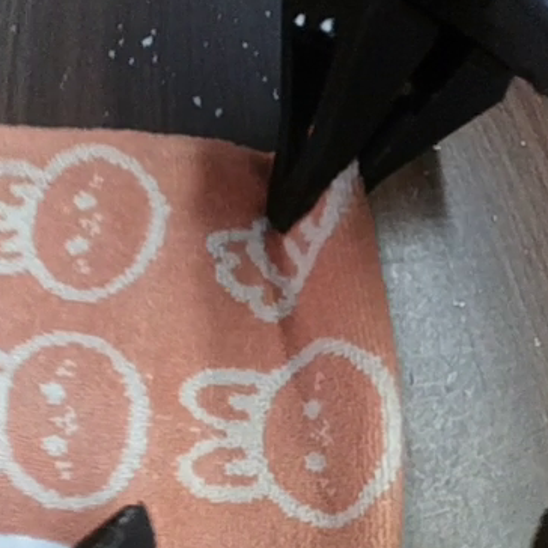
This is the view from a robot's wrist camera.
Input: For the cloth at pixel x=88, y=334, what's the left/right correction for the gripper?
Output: 7.3 cm left
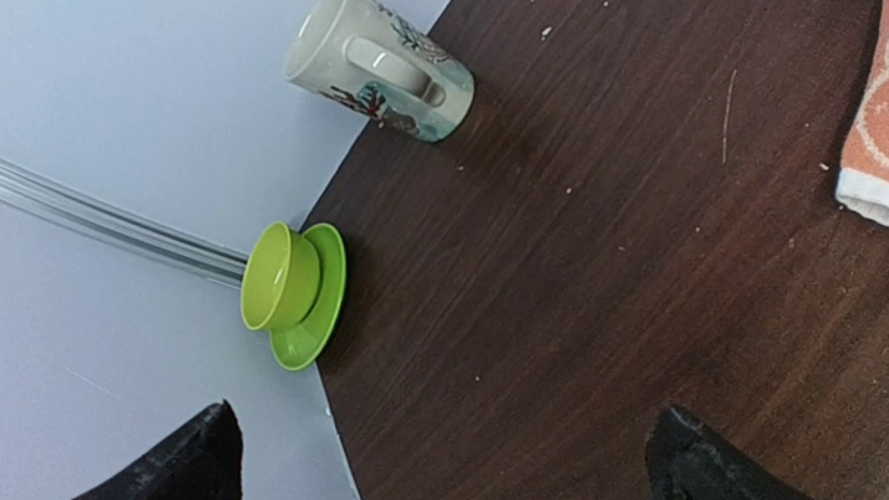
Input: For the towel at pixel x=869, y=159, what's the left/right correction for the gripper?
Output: 17.7 cm right
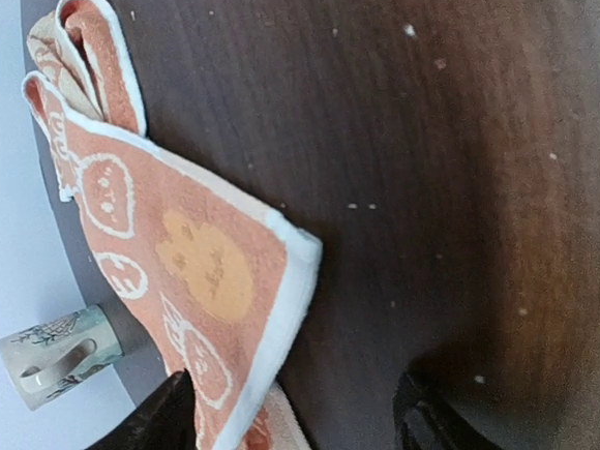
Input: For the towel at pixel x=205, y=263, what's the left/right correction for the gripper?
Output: 3.7 cm left
